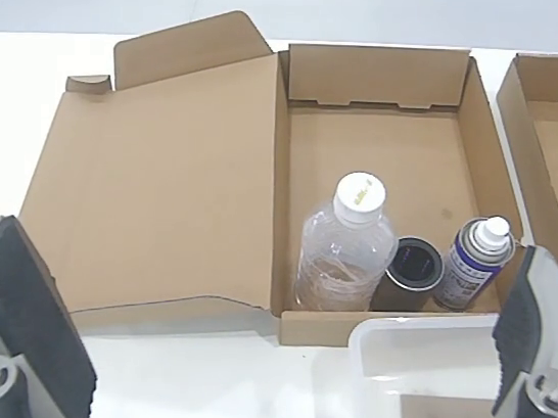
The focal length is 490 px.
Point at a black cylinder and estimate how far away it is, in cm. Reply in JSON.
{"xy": [415, 271], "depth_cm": 41.1}
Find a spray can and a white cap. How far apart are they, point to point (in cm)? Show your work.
Spray can: at (483, 245), depth: about 37.0 cm
White cap: at (361, 196), depth: about 29.7 cm
Gap in the image plane: about 11.1 cm
Depth gap = 37.0 - 29.7 = 7.3 cm
Distance = sqrt(gap in the image plane^2 + depth gap^2) = sqrt(11.1^2 + 7.3^2) = 13.3 cm
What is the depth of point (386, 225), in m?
0.33
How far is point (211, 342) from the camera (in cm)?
43.5
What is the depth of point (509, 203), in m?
0.45
